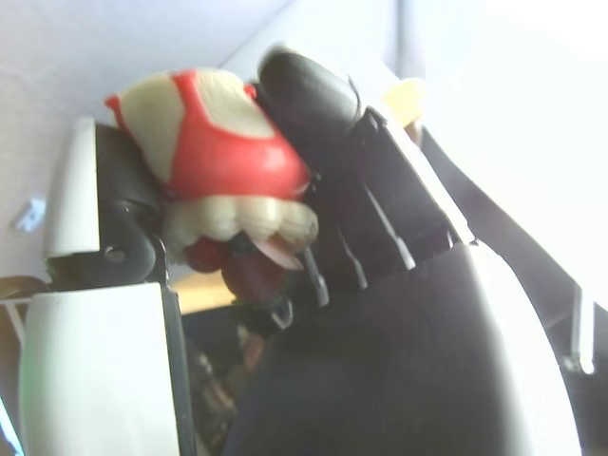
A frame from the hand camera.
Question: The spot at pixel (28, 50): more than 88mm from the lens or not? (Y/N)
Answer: Y

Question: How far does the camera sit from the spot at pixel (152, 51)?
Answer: roughly 246mm

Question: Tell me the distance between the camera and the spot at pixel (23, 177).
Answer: roughly 263mm

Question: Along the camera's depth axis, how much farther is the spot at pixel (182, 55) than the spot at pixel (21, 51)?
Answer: roughly 69mm

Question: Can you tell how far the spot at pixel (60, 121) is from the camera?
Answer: roughly 245mm

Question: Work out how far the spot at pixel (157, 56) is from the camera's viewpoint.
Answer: roughly 251mm

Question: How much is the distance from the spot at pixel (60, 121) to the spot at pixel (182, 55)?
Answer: roughly 111mm

